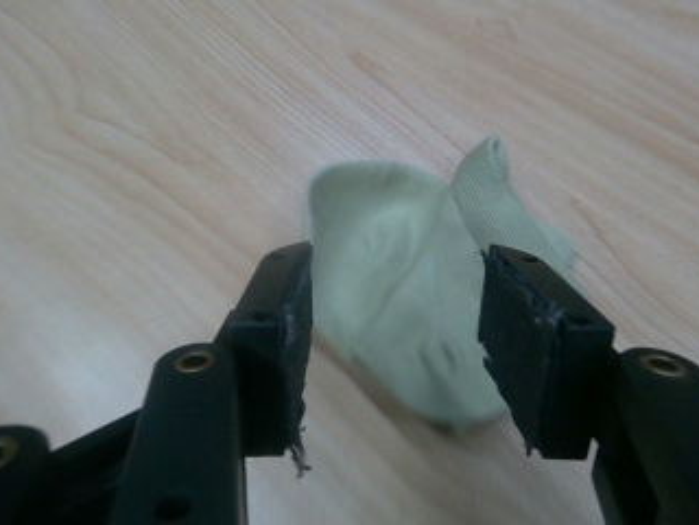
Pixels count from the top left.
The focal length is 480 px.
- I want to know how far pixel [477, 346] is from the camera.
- The camera is 15.0 centimetres from pixel [477, 346].
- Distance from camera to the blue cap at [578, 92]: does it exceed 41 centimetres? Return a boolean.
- I don't see any blue cap in this image.
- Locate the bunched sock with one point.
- [403, 296]
